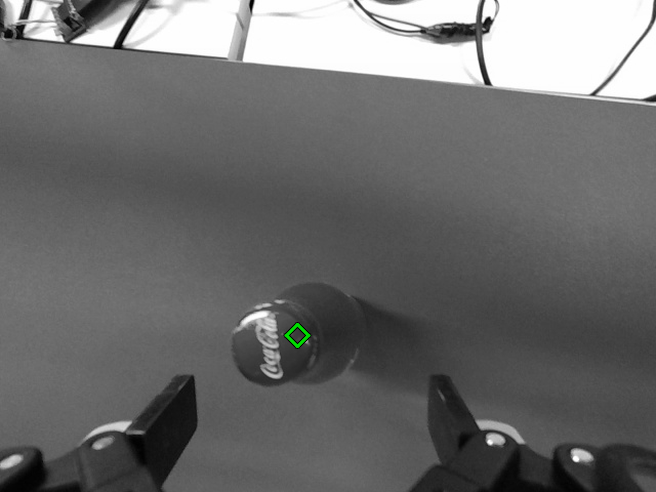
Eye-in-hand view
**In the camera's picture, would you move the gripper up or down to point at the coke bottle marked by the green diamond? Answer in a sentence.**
In the wrist camera image, pointing straight at the coke bottle marked by the green diamond requires the gripper to move up.

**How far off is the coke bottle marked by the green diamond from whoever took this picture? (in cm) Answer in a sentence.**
Looking through the camera, the coke bottle marked by the green diamond is about 12.0 cm away.

